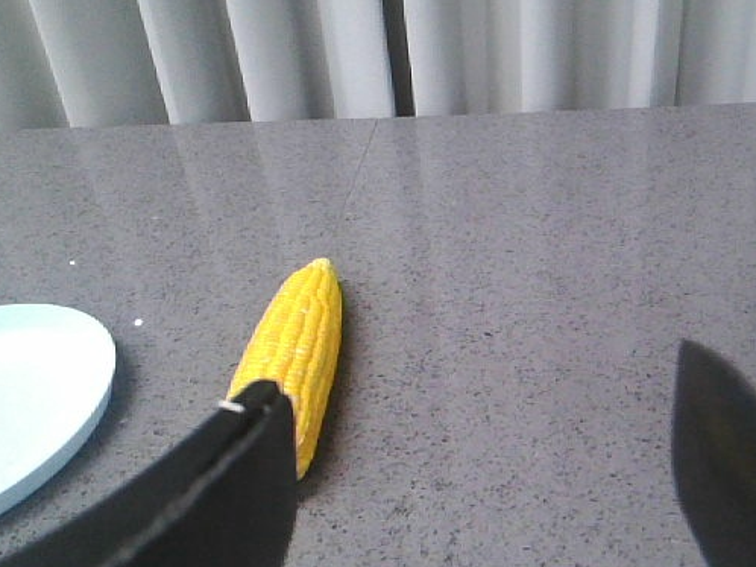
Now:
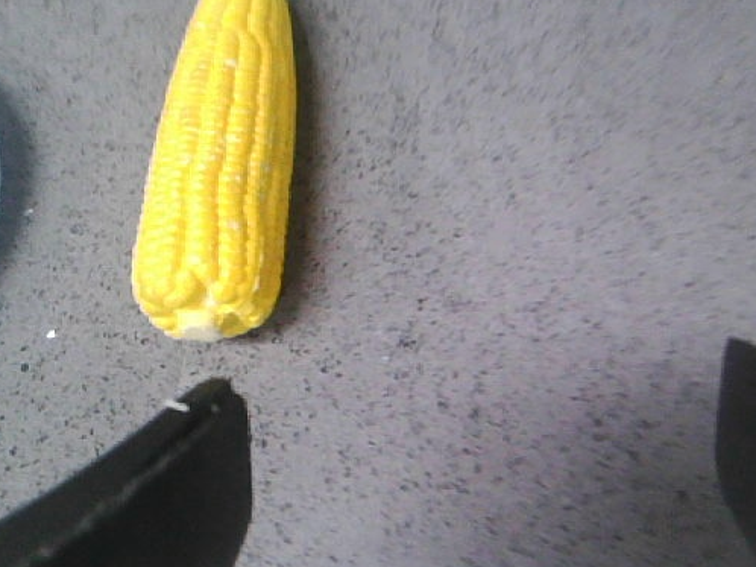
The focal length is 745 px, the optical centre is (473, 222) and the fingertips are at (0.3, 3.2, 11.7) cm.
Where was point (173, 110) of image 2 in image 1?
[261, 335]
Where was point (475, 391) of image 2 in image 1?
[450, 543]
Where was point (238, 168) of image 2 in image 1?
[301, 367]
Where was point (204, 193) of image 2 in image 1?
[277, 377]
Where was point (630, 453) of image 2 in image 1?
out of view
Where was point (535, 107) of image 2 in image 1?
[506, 363]
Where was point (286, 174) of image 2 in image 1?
[328, 384]
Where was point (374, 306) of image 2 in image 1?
[377, 485]
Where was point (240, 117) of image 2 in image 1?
[306, 340]
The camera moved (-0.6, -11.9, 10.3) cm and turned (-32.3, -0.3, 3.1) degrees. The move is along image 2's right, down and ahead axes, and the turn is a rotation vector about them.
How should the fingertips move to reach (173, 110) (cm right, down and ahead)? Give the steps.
Match in image 1: (261, 335)
Lens distortion: small
Without the rotation = (261, 335) rotated by (32.3, 0.3, -3.1) degrees = (244, -91)
Disparity in y = -91 − 110 = -201 px
Pixels from centre = -91 − 222 = -313 px
Depth = (focal length × move down − pixels from centre × move ahead) / disparity = (745 × (-11.9) − (-313) × 10.3) / (-201) = (-8865.5 − (-3223.9)) / (-201) = -5641.6 / (-201) = 28.1 cm
Right of the camera = (x − centre x) × depth / focal length = (173 − 473) × 28.1 / 745 = -11.3 cm
Down from the camera = (y − centre y) × depth / focal length = (110 − 222) × 28.1 / 745 = -4.2 cm
Offset = (right, down, depth) − fingertips = (-11.3, -4.2, 28.1) − (0.3, 3.2, 11.7) = (-11.6, -7.4, 16.4) cm
Between the fingers? no
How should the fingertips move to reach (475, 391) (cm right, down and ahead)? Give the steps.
Match in image 1: (450, 543)
Lens distortion: small
Without the rotation = (450, 543) rotated by (32.3, 0.3, -3.1) degrees = (461, 105)
Disparity in y = 105 − 391 = -286 px
Pixels from centre = 105 − 222 = -117 px
Depth = (focal length × move down − pixels from centre × move ahead) / disparity = (745 × (-11.9) − (-117) × 10.3) / (-286) = (-8865.5 − (-1205.1)) / (-286) = -7660.4 / (-286) = 26.8 cm
Right of the camera = (x − centre x) × depth / focal length = (475 − 473) × 26.8 / 745 = 0.1 cm
Down from the camera = (y − centre y) × depth / focal length = (391 − 222) × 26.8 / 745 = 6.1 cm
Offset = (right, down, depth) − fingertips = (0.1, 6.1, 26.8) − (0.3, 3.2, 11.7) = (-0.2, 2.9, 15.1) cm
Between the fingers? no
